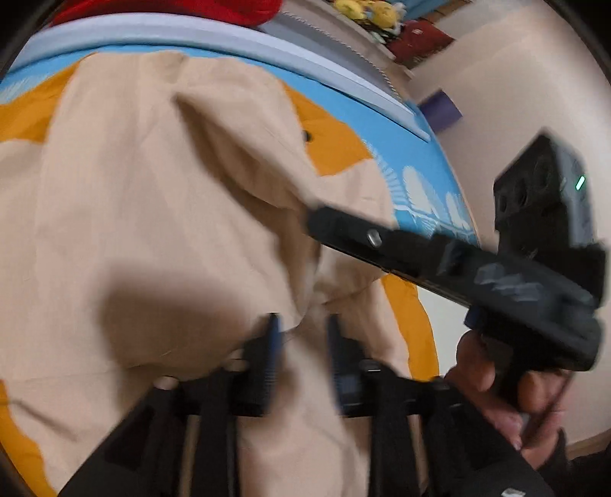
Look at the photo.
The estimated depth of the spot at pixel (420, 215) from the camera is 19.9 inches.
The spot at pixel (412, 309) appears at a camera distance of 13.3 inches.
Between the spot at pixel (349, 163) and the spot at pixel (456, 166), the greater distance from the camera belongs to the spot at pixel (456, 166).
For the spot at pixel (296, 353) versus the spot at pixel (378, 161), the deeper object is the spot at pixel (378, 161).
From the viewpoint of this photo, the spot at pixel (237, 403) is 2.4 inches away.
